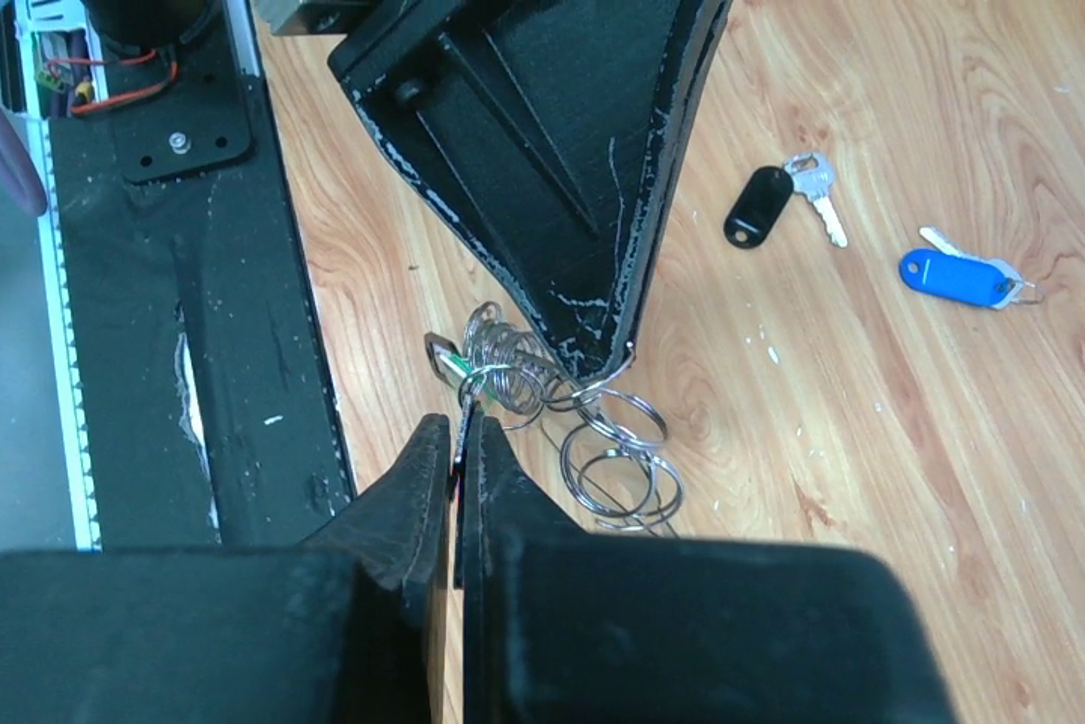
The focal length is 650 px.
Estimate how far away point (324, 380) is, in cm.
31.7
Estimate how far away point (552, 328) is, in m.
0.143
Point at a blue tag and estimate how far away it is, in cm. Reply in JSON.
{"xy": [953, 278], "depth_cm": 31.4}
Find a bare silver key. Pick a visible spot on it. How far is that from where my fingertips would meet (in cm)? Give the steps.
Where the fingertips would meet: pixel (430, 436), depth ≈ 14.9 cm
Bare silver key: pixel (811, 169), depth ≈ 33.2 cm
Forward = object depth − fingertip depth = 33.2 − 14.9 = 18.3 cm
Right of the fingertips ≈ 19.0 cm
Down from the fingertips ≈ -11.6 cm
Straight-line distance = √(forward² + right² + down²) = √(18.3² + 19.0² + (-11.6)²) = 28.8 cm
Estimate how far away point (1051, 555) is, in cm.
28.9
